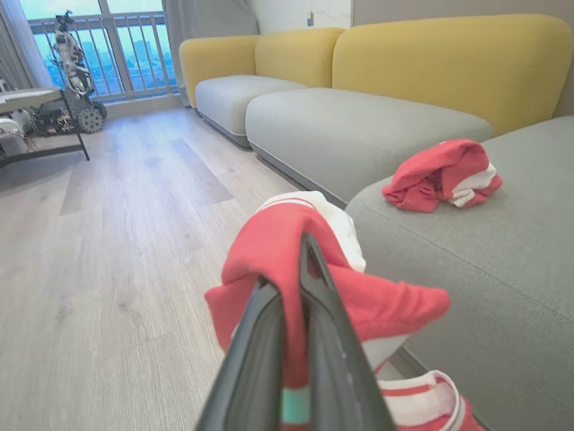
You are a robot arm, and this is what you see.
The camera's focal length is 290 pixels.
distance from camera to pixel <307, 131>: 115.3 cm
pixel <444, 114> camera distance: 101.5 cm
pixel <108, 265> range from camera: 102.8 cm
